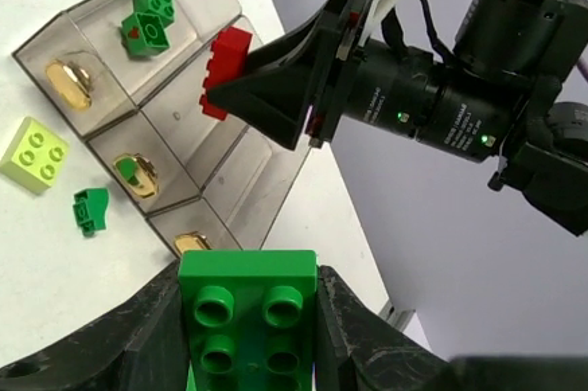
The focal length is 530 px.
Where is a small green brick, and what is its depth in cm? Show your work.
Position in the image: (32, 160)
Opposite edges: (20, 183), (50, 131)
Size in pixels = sqrt((50 - 20)^2 + (183 - 131)^2) = 60 px
Real size: about 4.2 cm
Depth = focal length * real size / size in pixels = 530 * 4.2 / 60 = 37.1 cm
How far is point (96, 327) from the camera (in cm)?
9.5
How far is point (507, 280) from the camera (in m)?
0.76
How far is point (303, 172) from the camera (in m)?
0.68
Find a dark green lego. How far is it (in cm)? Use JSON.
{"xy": [248, 305], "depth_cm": 12.8}
